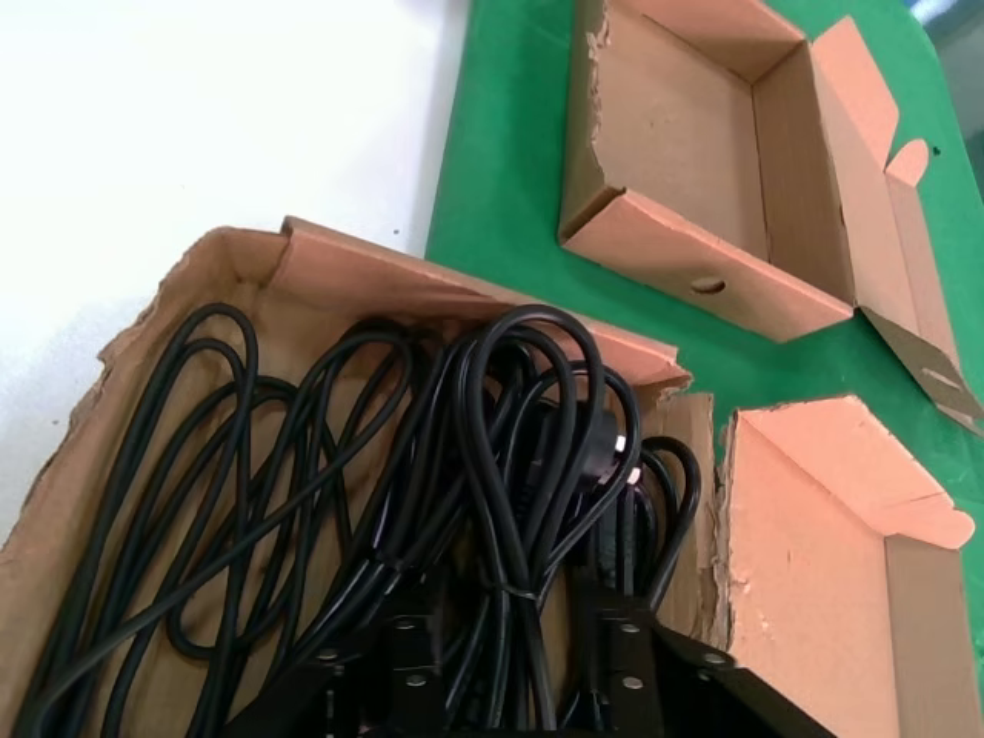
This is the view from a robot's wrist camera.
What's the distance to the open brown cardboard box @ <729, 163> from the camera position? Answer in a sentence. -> The distance between the camera and the open brown cardboard box @ <729, 163> comes out to 43.6cm.
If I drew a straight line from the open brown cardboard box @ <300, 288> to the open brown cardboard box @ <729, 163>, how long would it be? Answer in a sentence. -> The Euclidean distance from the open brown cardboard box @ <300, 288> to the open brown cardboard box @ <729, 163> measures 34.0cm.
